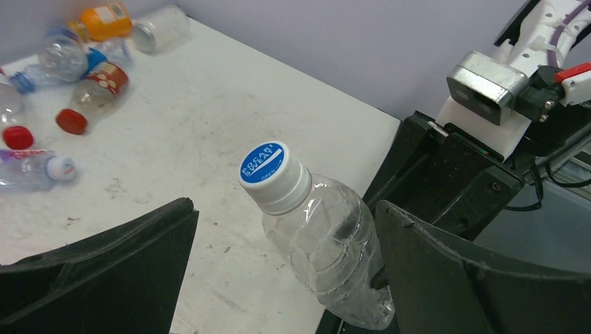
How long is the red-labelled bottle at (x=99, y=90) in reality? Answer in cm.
14.3 centimetres
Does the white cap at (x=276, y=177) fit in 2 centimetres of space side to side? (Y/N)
N
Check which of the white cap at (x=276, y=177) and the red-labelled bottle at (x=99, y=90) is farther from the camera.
the red-labelled bottle
